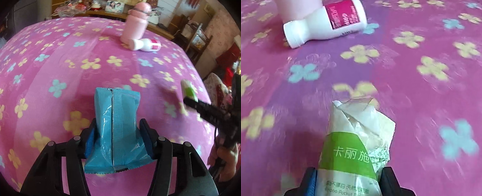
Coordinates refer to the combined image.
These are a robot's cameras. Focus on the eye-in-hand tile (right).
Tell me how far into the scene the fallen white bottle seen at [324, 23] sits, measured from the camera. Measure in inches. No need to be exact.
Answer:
10 inches
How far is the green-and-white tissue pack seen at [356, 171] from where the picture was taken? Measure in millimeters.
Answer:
97 millimeters
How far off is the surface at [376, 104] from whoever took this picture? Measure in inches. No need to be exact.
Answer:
7 inches
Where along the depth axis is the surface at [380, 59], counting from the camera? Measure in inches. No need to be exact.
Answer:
9 inches
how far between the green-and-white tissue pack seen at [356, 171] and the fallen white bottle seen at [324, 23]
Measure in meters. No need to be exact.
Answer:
0.21 meters
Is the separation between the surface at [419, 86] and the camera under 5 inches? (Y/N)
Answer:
N
